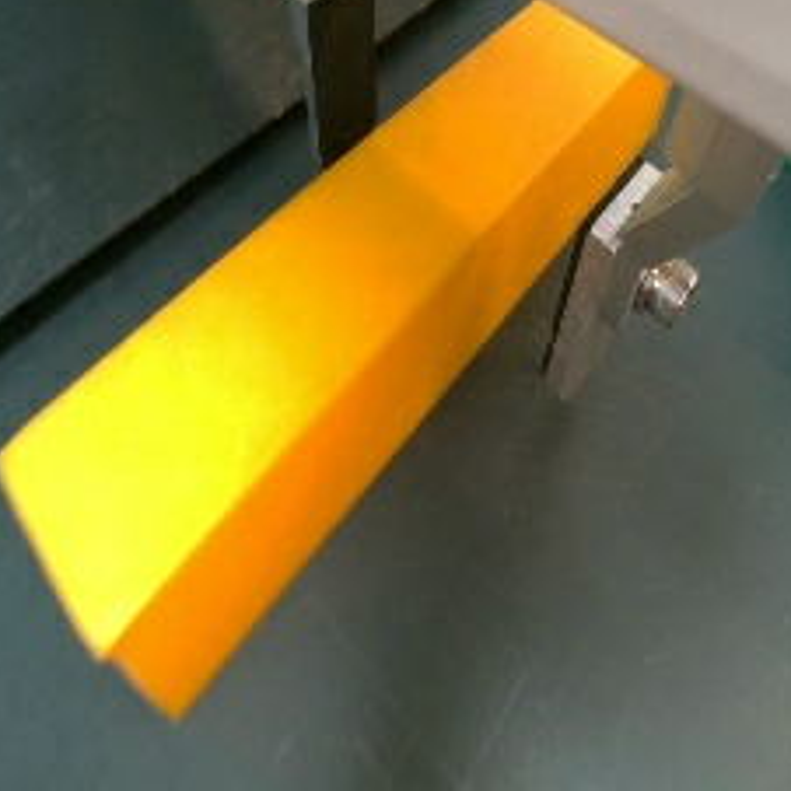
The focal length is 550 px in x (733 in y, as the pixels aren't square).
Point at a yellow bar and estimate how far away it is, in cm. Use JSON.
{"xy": [180, 488], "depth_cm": 9.2}
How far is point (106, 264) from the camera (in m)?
0.165
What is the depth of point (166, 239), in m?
0.170
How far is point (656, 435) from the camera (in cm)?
14.0
